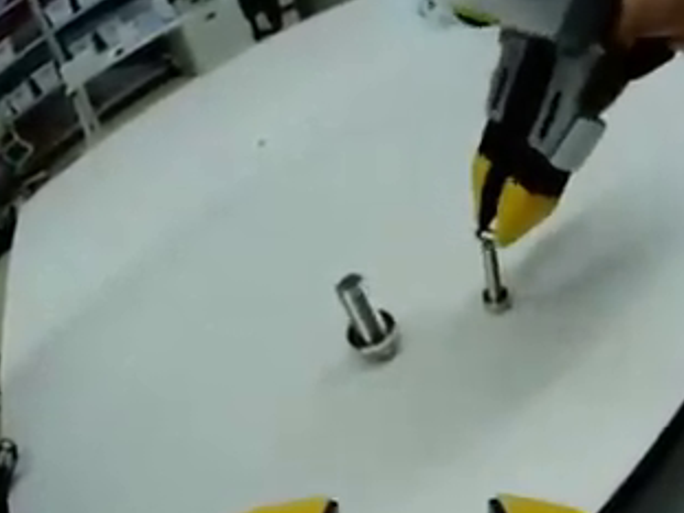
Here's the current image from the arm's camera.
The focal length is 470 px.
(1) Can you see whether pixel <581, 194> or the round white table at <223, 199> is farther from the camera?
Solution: round white table at <223, 199>
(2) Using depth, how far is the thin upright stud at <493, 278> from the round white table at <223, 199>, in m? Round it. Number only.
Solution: 0.37
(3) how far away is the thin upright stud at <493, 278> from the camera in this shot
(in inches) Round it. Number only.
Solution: 12
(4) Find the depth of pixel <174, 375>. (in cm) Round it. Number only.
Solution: 39
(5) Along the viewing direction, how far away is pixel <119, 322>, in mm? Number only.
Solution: 471
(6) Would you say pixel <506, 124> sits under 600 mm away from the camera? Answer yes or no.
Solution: Yes.
